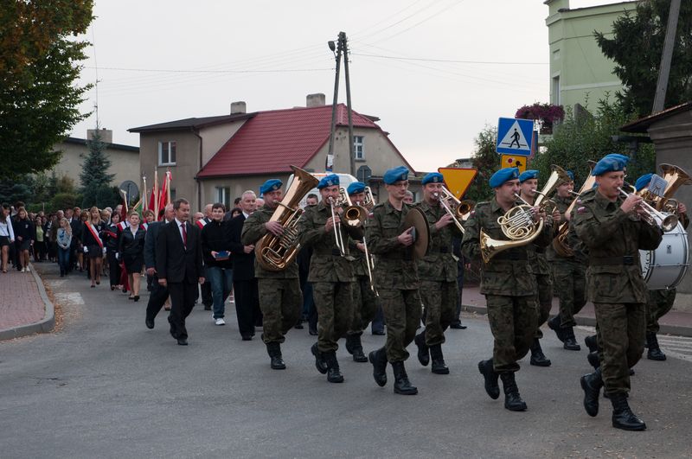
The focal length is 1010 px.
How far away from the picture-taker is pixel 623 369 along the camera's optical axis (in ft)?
24.6

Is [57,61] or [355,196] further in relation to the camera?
[57,61]

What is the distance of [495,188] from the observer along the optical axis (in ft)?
28.6

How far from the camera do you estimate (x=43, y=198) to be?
6388 centimetres

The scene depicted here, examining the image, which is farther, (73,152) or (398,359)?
(73,152)

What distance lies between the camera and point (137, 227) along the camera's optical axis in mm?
21344

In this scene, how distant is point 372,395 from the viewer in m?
9.05

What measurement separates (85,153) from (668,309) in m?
64.6

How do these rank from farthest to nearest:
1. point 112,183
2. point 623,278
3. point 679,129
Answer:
1. point 112,183
2. point 679,129
3. point 623,278

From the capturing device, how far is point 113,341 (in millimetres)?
13500

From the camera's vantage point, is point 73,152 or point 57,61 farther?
point 73,152

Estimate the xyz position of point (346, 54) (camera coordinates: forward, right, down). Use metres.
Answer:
(36.28, 0.02, -6.29)

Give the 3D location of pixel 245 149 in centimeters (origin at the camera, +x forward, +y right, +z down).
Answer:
(5584, -556, -443)

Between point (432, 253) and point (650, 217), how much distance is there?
12.3 ft

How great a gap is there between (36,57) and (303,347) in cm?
1354

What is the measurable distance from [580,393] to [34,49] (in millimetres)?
17049

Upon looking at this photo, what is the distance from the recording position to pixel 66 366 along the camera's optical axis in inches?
437

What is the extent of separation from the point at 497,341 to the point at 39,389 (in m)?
4.32

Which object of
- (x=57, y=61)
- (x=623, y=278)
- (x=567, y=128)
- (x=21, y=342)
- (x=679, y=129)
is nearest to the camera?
(x=623, y=278)

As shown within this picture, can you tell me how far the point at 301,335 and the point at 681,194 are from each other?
6895 mm

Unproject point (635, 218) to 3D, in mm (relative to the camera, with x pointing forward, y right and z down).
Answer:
(7496, 2141, -83)

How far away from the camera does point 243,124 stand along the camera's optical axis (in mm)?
58656

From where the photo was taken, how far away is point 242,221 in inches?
548
